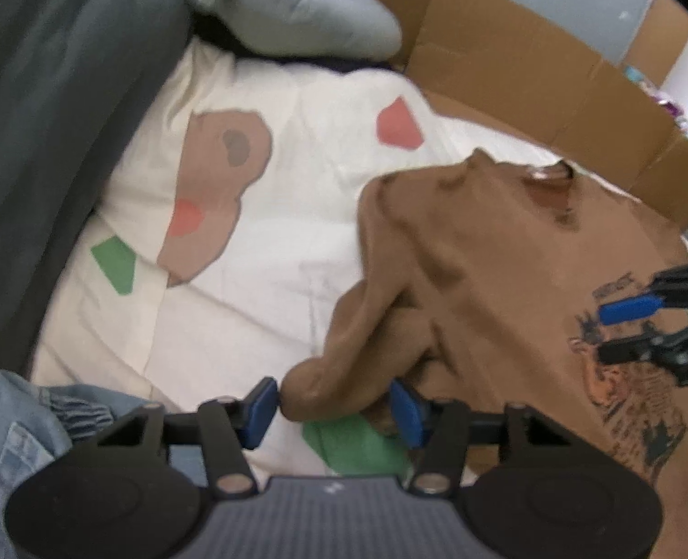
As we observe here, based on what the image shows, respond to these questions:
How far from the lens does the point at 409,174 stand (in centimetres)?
27.7

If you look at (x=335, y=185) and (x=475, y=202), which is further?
(x=475, y=202)

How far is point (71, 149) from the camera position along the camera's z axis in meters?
0.16

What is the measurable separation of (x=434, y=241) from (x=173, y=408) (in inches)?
8.64

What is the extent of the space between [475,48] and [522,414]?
1.764ft

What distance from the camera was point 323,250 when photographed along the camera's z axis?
0.24 meters

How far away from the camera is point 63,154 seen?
15.9 centimetres

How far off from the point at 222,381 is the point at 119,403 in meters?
0.07

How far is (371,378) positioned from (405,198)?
158 mm

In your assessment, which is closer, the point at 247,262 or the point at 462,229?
the point at 247,262

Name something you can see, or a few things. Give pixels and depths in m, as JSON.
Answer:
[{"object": "bunched sleeve", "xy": [337, 384], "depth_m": 0.148}]

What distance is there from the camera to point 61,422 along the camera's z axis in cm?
11.4

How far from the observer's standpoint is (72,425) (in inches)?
4.65

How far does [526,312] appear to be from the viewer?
0.25 meters

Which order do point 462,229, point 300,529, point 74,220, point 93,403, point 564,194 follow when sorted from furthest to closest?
point 564,194, point 462,229, point 74,220, point 93,403, point 300,529

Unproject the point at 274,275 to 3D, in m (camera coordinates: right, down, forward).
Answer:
(-0.047, -0.003, 0.223)

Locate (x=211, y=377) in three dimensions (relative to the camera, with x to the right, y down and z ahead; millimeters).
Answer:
(-79, 57, 183)

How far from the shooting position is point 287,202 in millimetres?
251
